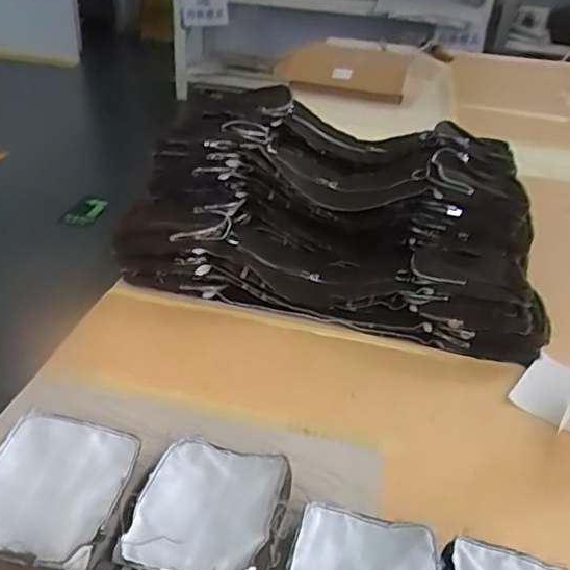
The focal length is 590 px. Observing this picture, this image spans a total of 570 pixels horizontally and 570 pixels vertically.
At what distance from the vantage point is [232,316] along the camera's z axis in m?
0.736

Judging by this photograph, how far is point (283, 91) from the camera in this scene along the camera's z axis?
3.093ft

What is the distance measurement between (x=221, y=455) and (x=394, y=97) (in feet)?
3.491

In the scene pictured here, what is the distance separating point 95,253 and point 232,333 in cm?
170.5

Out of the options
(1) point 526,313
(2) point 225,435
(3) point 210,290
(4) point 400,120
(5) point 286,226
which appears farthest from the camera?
(4) point 400,120

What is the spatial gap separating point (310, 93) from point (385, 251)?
793 millimetres

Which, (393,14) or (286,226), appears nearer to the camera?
(286,226)

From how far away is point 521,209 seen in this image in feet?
2.441

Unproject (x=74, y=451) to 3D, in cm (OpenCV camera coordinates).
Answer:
(-18.2, 14.4, 51.1)

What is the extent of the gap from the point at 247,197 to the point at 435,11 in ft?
6.178

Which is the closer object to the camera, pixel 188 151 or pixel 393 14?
pixel 188 151

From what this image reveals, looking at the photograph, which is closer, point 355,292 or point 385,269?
point 355,292

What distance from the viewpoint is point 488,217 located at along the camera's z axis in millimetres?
757

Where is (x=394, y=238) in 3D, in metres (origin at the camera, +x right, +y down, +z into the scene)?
(0.147, -0.062, 0.791)

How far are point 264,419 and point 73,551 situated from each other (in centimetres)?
21.8

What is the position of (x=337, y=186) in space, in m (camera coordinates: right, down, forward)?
(0.075, -0.141, 0.847)

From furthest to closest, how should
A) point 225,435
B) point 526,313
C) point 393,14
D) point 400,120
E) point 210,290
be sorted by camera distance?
1. point 393,14
2. point 400,120
3. point 210,290
4. point 526,313
5. point 225,435

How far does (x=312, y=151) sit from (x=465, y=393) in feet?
1.477

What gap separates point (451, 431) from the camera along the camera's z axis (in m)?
0.616

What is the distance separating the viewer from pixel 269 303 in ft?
2.403

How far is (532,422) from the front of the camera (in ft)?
2.018

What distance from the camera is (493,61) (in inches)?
63.00

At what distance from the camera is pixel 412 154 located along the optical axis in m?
0.875
